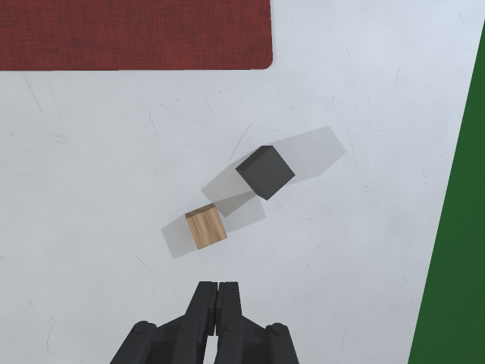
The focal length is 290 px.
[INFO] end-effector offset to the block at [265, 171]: right by 0.033 m, up by 0.034 m, forward by 0.150 m
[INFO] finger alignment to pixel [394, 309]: right by 0.209 m, down by 0.158 m
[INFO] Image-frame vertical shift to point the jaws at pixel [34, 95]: up
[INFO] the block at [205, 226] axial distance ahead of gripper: 0.147 m
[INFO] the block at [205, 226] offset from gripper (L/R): left by 0.025 m
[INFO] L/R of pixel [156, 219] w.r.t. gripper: left
